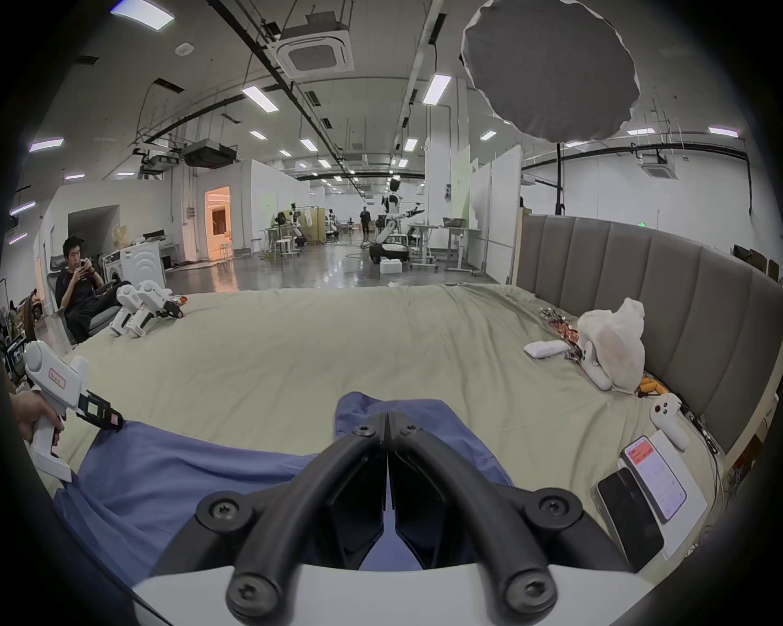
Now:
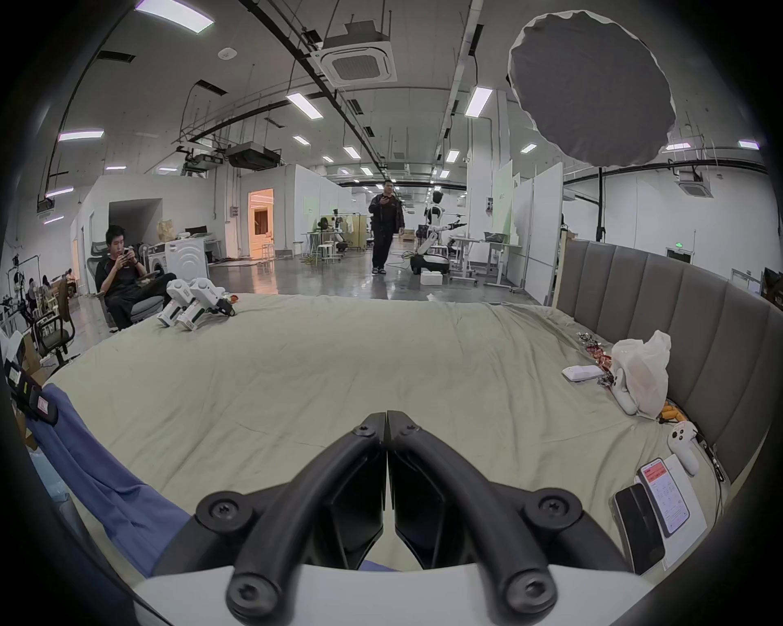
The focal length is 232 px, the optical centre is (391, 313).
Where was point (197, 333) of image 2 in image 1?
[146, 338]
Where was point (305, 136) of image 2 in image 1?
[262, 131]
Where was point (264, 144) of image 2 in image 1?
[220, 141]
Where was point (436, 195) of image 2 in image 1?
[393, 183]
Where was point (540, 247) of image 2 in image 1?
[500, 229]
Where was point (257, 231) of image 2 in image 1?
[216, 232]
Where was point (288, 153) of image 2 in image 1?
[245, 148]
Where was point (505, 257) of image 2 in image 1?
[464, 242]
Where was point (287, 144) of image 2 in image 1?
[244, 139]
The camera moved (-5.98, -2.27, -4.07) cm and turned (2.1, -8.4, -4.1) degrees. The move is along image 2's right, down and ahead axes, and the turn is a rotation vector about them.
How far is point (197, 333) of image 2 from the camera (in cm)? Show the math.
In image 1: (146, 338)
Lens distortion: too large to triangulate
Estimated depth ≈ 61.7 cm
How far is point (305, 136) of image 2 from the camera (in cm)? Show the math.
In image 1: (262, 131)
Lens distortion: too large to triangulate
Estimated depth ≈ 543.2 cm
